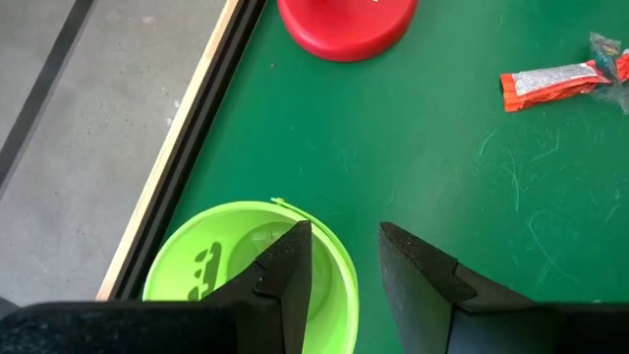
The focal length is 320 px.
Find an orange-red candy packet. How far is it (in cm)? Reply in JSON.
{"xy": [534, 88], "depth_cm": 31.3}
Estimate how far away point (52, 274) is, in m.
1.20
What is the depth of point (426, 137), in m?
0.33
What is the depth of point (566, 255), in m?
0.31
